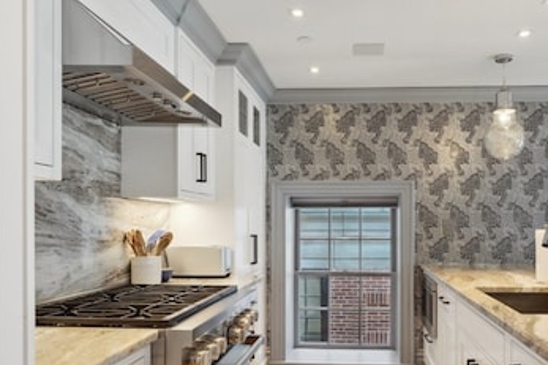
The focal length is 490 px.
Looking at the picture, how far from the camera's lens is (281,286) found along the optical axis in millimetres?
4470

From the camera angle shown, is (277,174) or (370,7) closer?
(370,7)

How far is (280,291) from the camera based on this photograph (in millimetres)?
4463

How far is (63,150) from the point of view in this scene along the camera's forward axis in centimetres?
229

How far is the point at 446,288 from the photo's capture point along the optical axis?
120 inches

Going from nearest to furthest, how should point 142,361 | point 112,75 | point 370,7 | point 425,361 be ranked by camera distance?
point 142,361
point 112,75
point 370,7
point 425,361

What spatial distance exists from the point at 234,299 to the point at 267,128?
8.59 feet

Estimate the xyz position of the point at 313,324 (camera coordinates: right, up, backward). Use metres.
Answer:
(0.40, -1.43, -4.78)

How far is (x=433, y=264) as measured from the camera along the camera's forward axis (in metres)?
4.26

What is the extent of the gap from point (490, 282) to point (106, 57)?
7.49 feet

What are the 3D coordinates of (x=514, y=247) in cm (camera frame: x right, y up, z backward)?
(221, -59, -422)

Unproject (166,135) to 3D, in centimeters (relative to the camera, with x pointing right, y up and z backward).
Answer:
(-56, 24, -280)

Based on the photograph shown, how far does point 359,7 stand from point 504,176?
234 cm

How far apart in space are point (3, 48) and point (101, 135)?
1.78 metres

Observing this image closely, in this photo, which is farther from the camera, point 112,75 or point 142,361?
point 112,75

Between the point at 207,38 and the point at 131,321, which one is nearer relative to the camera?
the point at 131,321

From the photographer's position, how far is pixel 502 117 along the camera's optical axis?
11.6 feet

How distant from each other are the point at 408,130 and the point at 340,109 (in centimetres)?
66

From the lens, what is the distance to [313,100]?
15.2ft

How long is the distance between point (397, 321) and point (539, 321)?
10.4 feet

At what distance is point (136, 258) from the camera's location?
2.80 meters

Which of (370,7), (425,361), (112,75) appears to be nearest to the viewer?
(112,75)

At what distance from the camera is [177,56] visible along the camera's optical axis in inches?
117
